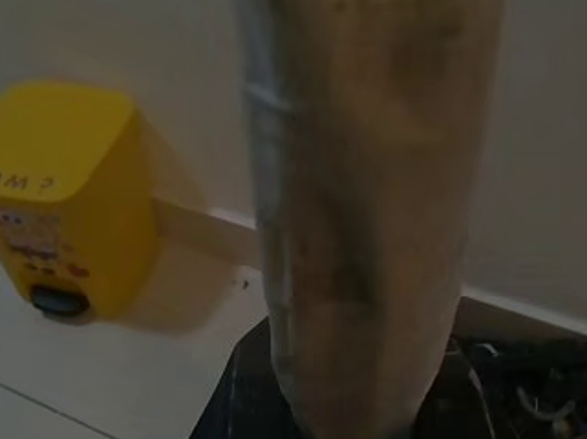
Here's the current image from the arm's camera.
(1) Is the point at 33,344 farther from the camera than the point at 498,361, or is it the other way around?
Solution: point at 33,344
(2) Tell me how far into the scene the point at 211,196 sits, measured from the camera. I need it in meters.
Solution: 1.023
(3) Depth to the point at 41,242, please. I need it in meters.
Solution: 0.933
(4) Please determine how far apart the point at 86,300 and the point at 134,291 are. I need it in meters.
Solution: 0.073
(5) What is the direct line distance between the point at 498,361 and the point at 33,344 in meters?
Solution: 0.629
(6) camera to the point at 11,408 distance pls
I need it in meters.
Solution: 0.949
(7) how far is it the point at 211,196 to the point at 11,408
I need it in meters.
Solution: 0.389
